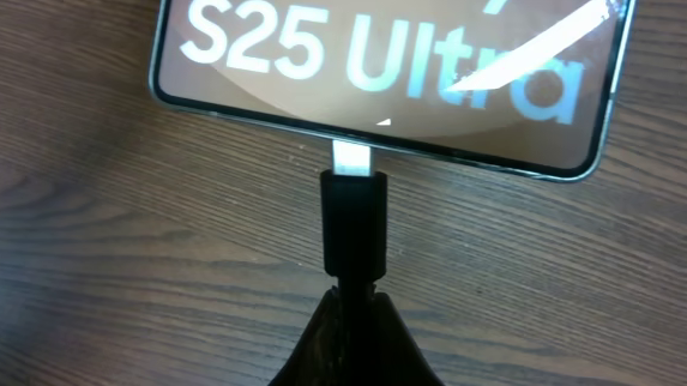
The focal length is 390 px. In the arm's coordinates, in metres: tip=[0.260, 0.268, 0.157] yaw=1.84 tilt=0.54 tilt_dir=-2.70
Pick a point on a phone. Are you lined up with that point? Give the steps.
Phone: at (435, 55)
Spot straight below the gripper: (393, 247)
Error right in the picture ~ 0.015 m
Error up in the picture ~ 0.049 m
Picture right, in the arm's axes = (cos(yaw), sin(yaw)) = (cos(1.84), sin(1.84)) = (-0.266, 0.964)
Picture up, in the arm's axes = (-sin(yaw), cos(yaw)) = (-0.964, -0.266)
Move = error right * picture right + error up * picture up = 0.015 * (-0.266, 0.964) + 0.049 * (-0.964, -0.266) = (-0.051, 0.001) m
Target = tip + move = (0.260, 0.268) + (-0.051, 0.001) = (0.209, 0.269) m
Distance to move = sqrt((-0.051)**2 + 0.001**2) = 0.051 m
Lined up (within 0.02 m)? 0.051 >= 0.02, so no
